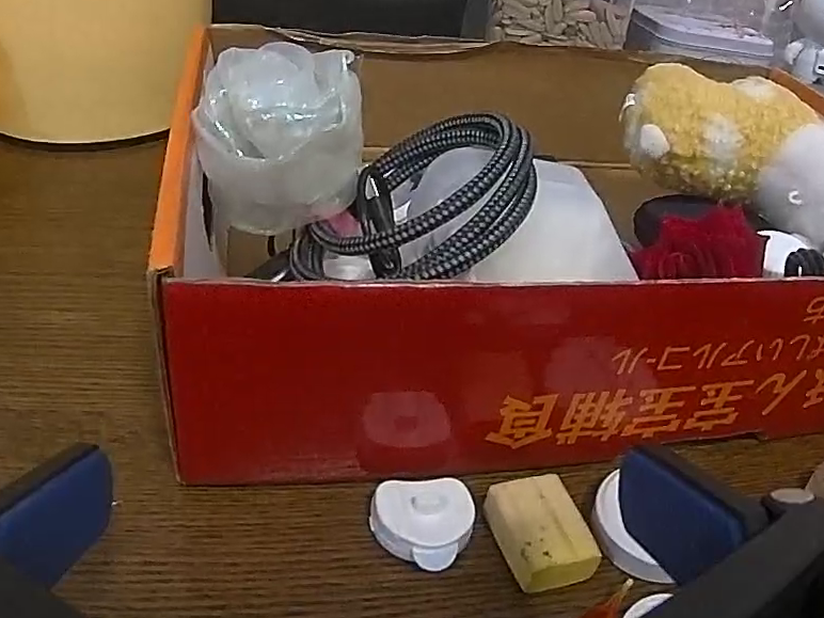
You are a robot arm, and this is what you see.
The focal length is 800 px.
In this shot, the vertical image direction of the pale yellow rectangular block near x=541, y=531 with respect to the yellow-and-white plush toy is down.
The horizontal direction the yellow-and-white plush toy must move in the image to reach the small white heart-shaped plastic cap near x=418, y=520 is left.
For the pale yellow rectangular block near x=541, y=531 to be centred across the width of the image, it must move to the left.
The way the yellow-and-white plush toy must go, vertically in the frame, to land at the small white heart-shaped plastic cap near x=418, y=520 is down.
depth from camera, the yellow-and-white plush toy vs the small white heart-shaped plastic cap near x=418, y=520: farther
